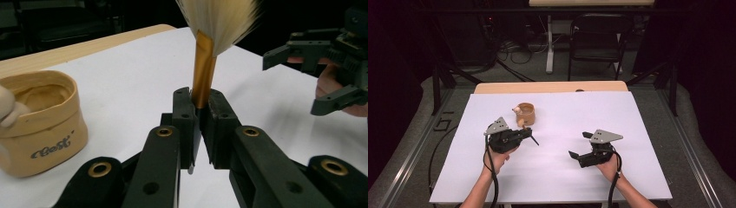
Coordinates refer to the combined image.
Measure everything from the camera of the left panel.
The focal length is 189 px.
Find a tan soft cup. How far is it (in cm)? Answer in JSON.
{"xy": [41, 118], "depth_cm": 15.5}
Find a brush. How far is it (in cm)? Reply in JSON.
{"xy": [204, 73], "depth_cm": 8.7}
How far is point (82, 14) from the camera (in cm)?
111.7
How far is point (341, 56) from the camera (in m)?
0.231
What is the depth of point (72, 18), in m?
1.045
